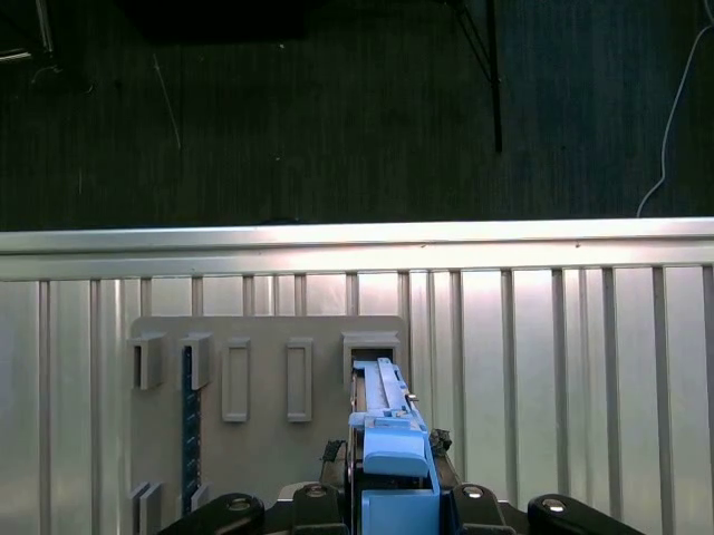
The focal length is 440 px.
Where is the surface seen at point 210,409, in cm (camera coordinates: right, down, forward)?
(-10.9, 10.2, 32.6)

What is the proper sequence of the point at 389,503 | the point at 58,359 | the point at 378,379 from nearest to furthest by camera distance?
the point at 389,503 → the point at 378,379 → the point at 58,359

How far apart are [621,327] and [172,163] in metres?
1.120

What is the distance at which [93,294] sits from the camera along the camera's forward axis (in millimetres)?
337

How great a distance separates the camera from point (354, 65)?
46.21 inches

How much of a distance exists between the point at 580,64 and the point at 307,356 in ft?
4.143

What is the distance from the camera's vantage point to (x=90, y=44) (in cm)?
116.4

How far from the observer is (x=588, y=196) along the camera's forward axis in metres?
1.179

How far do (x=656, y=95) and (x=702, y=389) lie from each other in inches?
46.49

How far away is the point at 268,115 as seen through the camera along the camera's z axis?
3.819ft

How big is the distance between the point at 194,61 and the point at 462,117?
2.392ft

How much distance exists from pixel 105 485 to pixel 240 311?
16.8cm

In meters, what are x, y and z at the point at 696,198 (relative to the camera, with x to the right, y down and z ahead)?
(0.925, -0.201, 1.188)

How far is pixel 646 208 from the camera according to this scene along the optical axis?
1.184 meters

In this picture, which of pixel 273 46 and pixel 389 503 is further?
pixel 273 46

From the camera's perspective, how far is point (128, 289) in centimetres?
33.6

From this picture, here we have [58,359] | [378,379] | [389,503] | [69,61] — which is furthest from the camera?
[69,61]

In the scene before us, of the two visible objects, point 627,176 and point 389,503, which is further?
point 627,176

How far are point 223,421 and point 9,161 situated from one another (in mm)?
1239

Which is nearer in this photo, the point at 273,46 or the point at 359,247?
the point at 359,247

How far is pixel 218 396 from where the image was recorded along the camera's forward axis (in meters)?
0.326

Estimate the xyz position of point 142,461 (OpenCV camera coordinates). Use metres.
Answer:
(-0.160, 0.141, 0.326)

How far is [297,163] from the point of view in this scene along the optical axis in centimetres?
116.0
